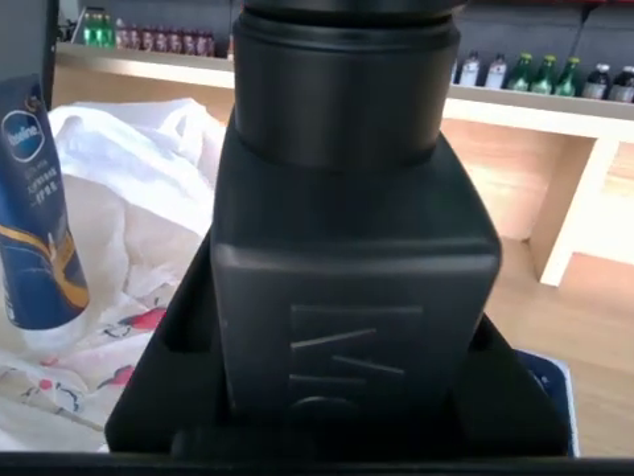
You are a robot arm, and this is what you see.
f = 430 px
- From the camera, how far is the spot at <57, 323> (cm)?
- The camera is 29.3 cm from the spot at <57, 323>.
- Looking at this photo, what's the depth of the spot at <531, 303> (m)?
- The depth is 0.443 m.
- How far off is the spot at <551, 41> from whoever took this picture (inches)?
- 68.0 in from the camera.
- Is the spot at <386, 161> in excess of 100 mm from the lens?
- no
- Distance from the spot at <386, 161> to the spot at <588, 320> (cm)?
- They're about 45.0 cm apart.
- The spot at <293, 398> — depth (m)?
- I'd estimate 0.069 m.
